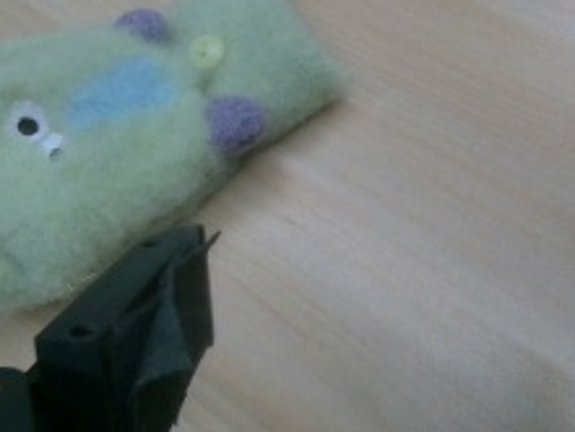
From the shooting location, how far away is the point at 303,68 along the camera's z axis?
16.1 centimetres

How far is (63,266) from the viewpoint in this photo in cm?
13.2

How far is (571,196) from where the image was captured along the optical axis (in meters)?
0.137

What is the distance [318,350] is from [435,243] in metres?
0.039

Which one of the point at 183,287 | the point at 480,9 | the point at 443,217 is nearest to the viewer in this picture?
the point at 183,287

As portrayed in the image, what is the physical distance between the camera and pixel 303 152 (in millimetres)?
158

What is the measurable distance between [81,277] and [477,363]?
91 mm

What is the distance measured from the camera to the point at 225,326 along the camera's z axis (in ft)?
0.451

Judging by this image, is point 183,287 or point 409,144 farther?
point 409,144

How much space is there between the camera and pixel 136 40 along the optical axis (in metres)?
0.159

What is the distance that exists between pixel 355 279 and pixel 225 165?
0.044 meters

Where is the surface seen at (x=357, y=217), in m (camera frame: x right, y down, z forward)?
(0.019, 0.000, 0.145)

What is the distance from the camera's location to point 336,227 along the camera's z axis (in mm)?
145

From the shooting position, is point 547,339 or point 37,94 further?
point 37,94

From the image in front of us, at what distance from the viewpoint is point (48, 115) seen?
14.2 centimetres

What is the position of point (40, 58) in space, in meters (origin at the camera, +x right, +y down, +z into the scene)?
(-0.060, -0.039, 0.148)

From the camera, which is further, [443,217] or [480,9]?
[480,9]

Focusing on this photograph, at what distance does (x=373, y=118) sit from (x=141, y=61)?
0.208ft

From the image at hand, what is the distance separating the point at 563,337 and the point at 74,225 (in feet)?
0.368

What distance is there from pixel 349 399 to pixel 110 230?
0.066 meters

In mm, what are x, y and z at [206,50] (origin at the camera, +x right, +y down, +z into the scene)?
(-22, -47, 164)

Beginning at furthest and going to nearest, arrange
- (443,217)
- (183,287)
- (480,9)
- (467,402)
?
(480,9), (443,217), (467,402), (183,287)

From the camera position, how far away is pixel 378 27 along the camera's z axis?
17.6 cm
